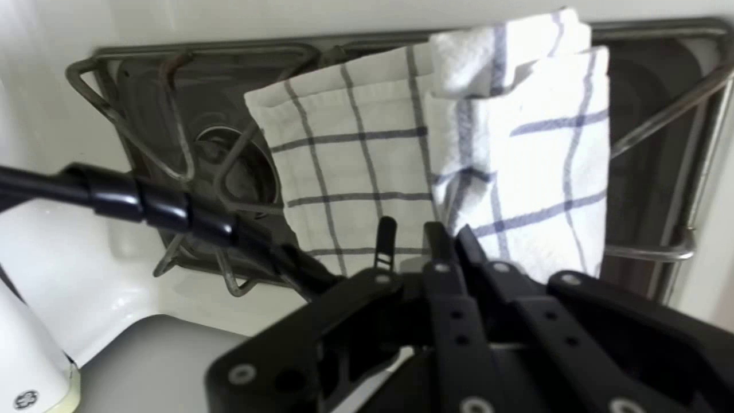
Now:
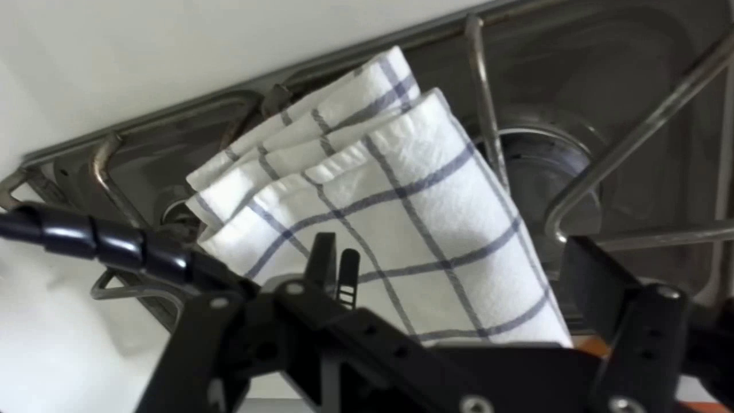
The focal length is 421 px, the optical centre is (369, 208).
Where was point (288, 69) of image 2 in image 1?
[348, 36]
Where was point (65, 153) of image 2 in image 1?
[136, 55]
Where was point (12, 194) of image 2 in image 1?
[81, 76]
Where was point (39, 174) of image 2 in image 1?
[104, 68]
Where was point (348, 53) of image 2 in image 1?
[400, 37]
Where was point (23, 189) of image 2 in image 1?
[90, 75]
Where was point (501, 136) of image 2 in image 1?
hidden
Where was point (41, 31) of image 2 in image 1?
out of view
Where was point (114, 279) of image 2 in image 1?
hidden
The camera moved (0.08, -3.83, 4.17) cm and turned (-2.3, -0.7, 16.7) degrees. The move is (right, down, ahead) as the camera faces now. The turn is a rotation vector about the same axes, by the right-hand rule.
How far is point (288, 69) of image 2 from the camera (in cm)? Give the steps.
Same point in image 1: (348, 36)
Lens distortion: small
Corrected for the turn = (348, 36) rotated by (2.3, 0.7, -16.7) degrees = (301, 29)
Disparity in y = 29 - 69 = -40 px
Pixels from centre = 29 - 208 = -179 px
Depth = (focal length · move down - pixels from centre · move ahead) / disparity = (421 · (-3.83) - (-179) · 4.17) / (-40) = (-1612.43 - (-746.43)) / (-40) = -866 / (-40) = 21.6 cm
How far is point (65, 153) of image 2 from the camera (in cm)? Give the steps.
Same point in image 1: (136, 55)
Lens distortion: small
Corrected for the turn = (136, 55) rotated by (2.3, 0.7, -16.7) degrees = (103, 111)
Disparity in y = 111 - 153 = -42 px
Pixels from centre = 111 - 208 = -97 px
Depth = (focal length · move down - pixels from centre · move ahead) / disparity = (421 · (-3.83) - (-97) · 4.17) / (-42) = (-1612.43 - (-404.49)) / (-42) = -1207.94 / (-42) = 28.8 cm
